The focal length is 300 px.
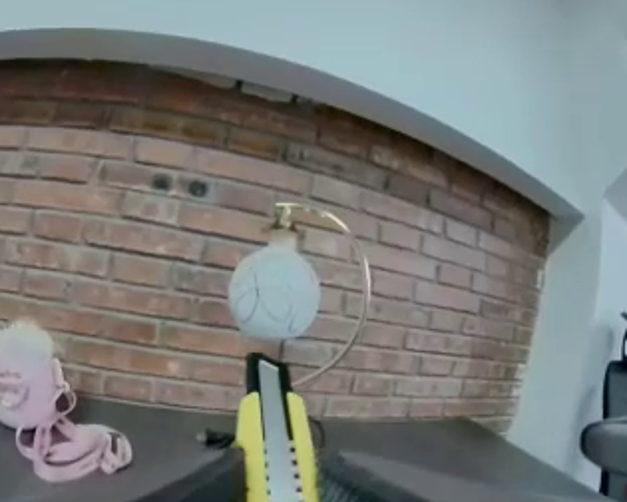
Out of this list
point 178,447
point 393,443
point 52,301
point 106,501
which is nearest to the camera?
point 106,501

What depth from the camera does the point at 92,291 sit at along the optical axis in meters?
0.48

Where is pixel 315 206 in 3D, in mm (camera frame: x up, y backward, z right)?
(94, -635, 5)

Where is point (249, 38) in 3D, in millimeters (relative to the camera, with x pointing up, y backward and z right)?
(365, -467, -99)

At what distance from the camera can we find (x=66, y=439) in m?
0.30

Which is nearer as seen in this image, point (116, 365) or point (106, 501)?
point (106, 501)

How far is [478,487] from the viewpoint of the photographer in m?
0.39

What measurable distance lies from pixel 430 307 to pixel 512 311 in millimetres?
331

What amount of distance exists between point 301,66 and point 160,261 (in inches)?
17.10

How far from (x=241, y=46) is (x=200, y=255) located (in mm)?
378

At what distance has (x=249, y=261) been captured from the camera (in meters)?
0.39

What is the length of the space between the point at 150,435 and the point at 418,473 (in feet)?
1.55

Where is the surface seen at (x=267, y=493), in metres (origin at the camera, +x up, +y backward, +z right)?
(-0.086, -0.084, -0.015)

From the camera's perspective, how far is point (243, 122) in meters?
0.60

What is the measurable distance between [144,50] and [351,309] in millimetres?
652

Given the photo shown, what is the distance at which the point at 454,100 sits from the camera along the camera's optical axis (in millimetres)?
604

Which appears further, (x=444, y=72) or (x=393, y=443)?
(x=444, y=72)

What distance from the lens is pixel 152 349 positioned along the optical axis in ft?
1.65

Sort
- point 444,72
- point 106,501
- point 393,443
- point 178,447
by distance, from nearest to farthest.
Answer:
point 106,501 < point 178,447 < point 393,443 < point 444,72

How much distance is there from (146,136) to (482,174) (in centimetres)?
83.6

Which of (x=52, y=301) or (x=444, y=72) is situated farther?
(x=444, y=72)

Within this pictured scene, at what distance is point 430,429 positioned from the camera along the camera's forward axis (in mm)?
628

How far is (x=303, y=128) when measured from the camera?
2.095 feet
